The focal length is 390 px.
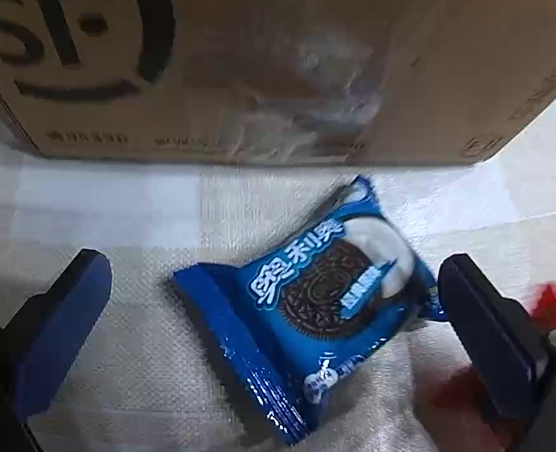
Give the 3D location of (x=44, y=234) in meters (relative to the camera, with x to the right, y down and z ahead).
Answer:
(-0.097, 0.008, 0.145)

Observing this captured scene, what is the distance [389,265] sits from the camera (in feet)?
0.455

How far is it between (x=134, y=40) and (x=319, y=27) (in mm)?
49

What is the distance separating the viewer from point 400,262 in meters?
0.140

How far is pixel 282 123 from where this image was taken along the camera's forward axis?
133 millimetres

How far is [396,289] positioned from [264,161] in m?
0.075

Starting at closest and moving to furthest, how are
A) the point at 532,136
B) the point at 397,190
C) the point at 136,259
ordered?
the point at 136,259, the point at 397,190, the point at 532,136

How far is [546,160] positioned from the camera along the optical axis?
20.0cm

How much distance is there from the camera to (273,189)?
168mm

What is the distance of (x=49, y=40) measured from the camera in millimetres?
85

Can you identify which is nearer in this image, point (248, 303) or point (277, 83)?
point (277, 83)

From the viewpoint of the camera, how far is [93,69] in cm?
9.8

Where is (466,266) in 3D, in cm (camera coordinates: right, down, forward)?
(6.0, 1.5, 11.6)

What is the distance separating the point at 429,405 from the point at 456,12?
0.148 metres

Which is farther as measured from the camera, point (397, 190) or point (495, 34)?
point (397, 190)

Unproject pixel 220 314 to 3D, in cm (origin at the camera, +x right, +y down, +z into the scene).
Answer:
(-1.9, 3.0, 12.9)

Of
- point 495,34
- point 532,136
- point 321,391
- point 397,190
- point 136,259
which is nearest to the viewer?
point 495,34

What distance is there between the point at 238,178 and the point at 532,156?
17.6 cm

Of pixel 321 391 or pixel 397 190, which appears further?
pixel 397 190

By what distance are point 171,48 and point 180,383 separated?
0.116 meters

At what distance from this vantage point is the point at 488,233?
177 millimetres

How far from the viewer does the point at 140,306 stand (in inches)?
5.67

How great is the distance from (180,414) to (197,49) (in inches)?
4.99
